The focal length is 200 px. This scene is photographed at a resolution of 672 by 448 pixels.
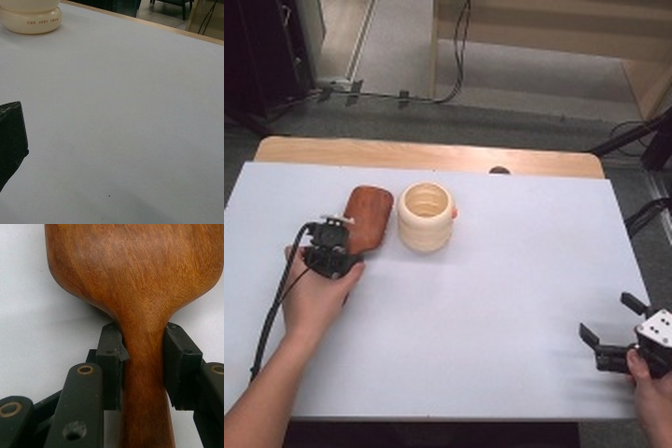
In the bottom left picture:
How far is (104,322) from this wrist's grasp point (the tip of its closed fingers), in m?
0.022

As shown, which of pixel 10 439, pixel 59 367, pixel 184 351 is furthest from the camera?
pixel 59 367

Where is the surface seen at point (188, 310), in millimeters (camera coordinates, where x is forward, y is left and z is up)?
(121, -46, 16)

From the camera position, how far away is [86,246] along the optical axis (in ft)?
0.265

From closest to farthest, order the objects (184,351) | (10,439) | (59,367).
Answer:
(10,439) < (184,351) < (59,367)

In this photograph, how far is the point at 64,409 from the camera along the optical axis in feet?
0.180

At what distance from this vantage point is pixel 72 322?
11.6 cm

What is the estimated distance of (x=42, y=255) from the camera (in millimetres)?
124

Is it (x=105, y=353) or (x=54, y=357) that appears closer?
(x=105, y=353)

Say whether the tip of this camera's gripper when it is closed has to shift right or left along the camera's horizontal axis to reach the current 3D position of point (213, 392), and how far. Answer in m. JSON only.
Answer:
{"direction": "right", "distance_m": 0.017}

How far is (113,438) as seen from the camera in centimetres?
9.1

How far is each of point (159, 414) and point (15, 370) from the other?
0.254ft

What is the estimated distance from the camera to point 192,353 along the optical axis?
71 millimetres

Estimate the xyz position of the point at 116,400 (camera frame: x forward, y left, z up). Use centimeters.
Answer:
(7.6, -0.2, -2.4)

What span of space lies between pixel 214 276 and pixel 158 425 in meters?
0.066

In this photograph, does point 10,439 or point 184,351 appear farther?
point 184,351

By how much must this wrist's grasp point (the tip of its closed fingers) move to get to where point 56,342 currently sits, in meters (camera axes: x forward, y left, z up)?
(0.002, 0.045, -0.001)

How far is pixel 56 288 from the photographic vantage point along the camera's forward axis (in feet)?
0.394

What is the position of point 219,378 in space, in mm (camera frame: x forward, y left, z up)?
(65, -35, -14)

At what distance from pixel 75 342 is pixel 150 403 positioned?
0.054 m

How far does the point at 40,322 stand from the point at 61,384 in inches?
1.45

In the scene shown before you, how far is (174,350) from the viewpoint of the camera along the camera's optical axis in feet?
0.250

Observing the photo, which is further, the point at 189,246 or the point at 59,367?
the point at 59,367

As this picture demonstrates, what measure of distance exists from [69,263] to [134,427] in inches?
2.80

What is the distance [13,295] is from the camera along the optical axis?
0.387 feet

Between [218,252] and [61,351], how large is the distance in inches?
3.53

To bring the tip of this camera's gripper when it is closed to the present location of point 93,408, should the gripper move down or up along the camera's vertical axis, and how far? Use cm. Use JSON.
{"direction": "down", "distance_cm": 1.8}
